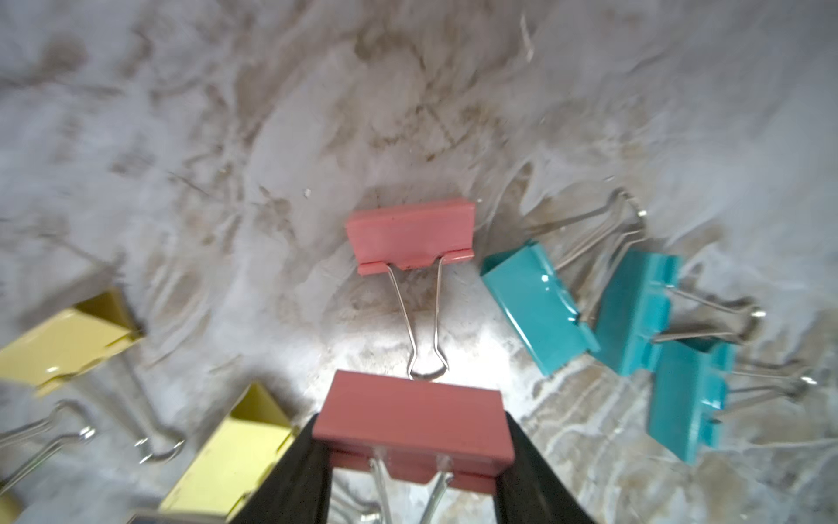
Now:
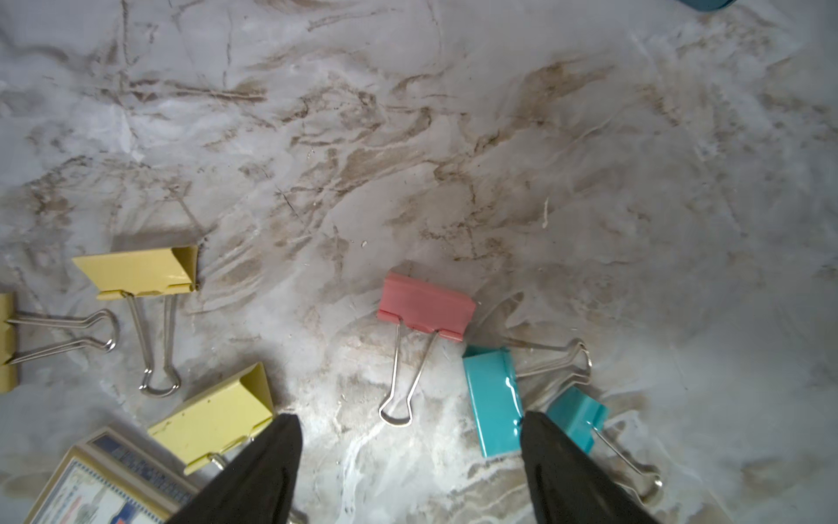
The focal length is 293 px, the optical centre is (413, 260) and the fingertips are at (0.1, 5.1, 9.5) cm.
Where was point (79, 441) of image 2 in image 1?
out of view
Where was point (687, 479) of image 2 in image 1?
[791, 294]
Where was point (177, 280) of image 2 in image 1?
[112, 337]
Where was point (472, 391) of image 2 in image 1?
[506, 308]
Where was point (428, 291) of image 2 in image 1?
[409, 216]
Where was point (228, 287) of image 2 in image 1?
[176, 317]
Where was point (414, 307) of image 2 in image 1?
[400, 243]
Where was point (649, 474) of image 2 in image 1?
[744, 308]
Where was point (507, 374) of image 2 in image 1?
[542, 270]
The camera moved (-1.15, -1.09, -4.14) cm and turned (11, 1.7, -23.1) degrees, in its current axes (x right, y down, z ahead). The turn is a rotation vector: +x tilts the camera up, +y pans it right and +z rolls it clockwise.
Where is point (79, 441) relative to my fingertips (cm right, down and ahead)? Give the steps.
In image 1: out of view, so can't triangulate
Estimated depth ≈ 15.2 cm
Right of the camera ≈ -17.3 cm
Down from the camera ≈ 8.8 cm
From the fingertips = (right, down, depth) − fingertips = (-17.3, 8.8, 15.2) − (0.1, 5.1, 9.5) = (-17.4, 3.7, 5.7) cm
Would the fingertips close on that exact spot? no
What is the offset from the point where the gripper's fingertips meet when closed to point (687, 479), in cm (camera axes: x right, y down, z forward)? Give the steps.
In image 1: (791, 294)
Lens distortion: small
Without the rotation = (791, 294) rotated by (-11, -1.7, 23.1) degrees = (745, 505)
Parallax in x = 745 − 687 = 58 px
Pixels from centre = 745 − 413 = 332 px
Depth = (focal length × move right − pixels from centre × move ahead) / parallax = (293 × (-1.15) − 332 × (-4.14)) / 58 = (-336.95 − (-1374.48)) / 58 = 1037.53 / 58 = 17.9 cm
Right of the camera ≈ 16.8 cm
Down from the camera ≈ 12.5 cm
From the fingertips = (right, down, depth) − fingertips = (16.8, 12.5, 17.9) − (0.1, 5.1, 9.5) = (16.7, 7.4, 8.4) cm
Would the fingertips close on that exact spot? no
